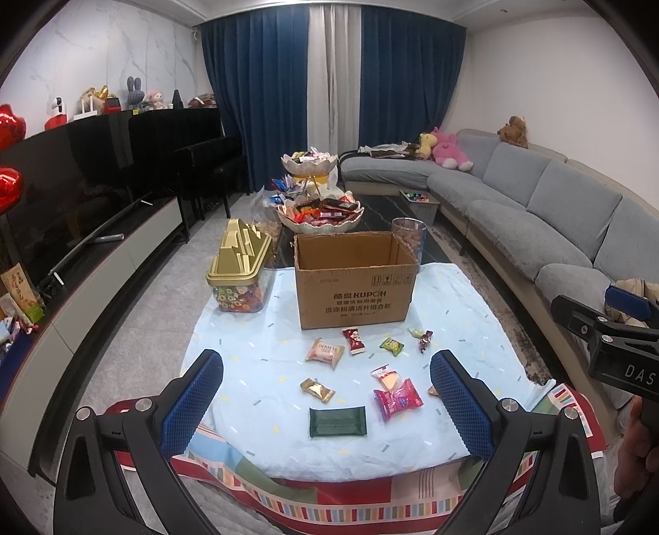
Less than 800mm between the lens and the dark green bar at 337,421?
Yes

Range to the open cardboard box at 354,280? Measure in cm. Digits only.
46.0

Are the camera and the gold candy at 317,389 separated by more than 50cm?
No

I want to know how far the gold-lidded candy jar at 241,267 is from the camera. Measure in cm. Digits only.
52.0

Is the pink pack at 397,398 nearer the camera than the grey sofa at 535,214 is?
Yes

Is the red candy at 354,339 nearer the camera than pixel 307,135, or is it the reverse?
red candy at 354,339

